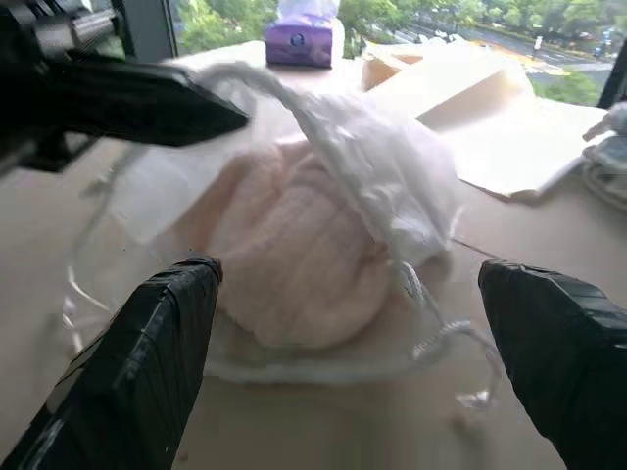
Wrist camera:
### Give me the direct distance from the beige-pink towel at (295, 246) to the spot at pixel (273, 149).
5.5 cm

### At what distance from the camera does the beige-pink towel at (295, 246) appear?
15.1 cm

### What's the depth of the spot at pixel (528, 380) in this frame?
7.7 cm

